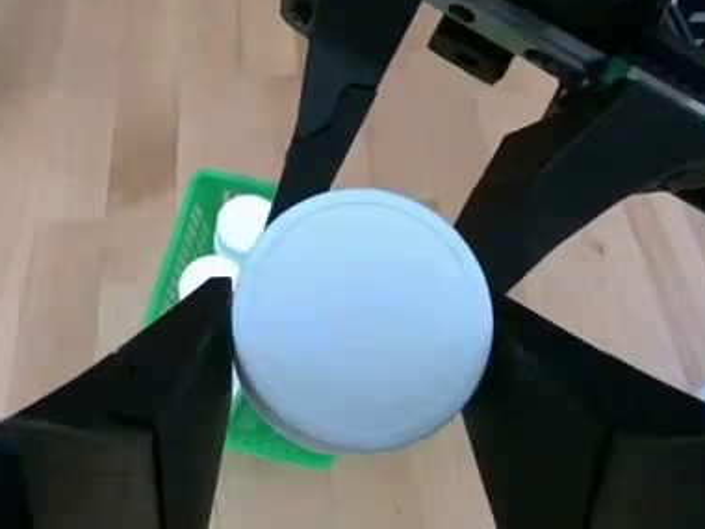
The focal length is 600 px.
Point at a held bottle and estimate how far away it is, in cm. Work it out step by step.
Location: (362, 316)
Edges: (362, 190), (362, 451)
Apparent span = 451 − 190 = 261 px
True span ≈ 3.4 cm
Depth = focal length × true span ÷ apparent span = 600 × 3.4 ÷ 261 = 7.8 cm
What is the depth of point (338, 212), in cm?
8.3
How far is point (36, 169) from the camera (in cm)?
43.2
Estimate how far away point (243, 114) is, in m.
0.465
